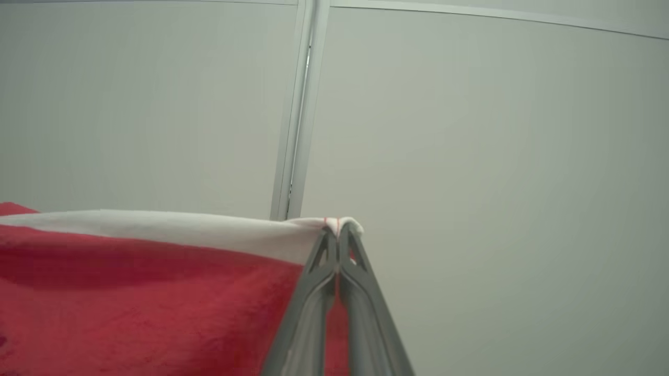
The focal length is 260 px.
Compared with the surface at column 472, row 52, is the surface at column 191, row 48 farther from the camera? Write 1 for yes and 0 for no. 1
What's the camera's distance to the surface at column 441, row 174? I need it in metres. 0.562
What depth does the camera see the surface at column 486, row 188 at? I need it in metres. 0.553
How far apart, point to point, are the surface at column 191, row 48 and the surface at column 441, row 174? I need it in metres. 0.665
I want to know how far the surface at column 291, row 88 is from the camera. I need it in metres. 0.594
